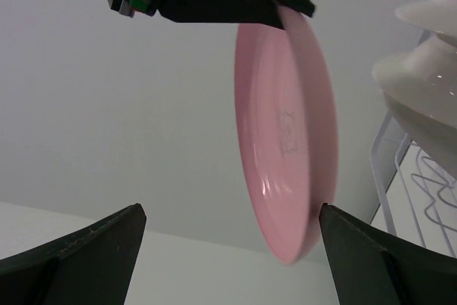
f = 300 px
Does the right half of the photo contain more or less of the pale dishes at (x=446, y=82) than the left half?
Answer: more
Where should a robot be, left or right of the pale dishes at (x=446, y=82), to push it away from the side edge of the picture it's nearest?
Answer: right
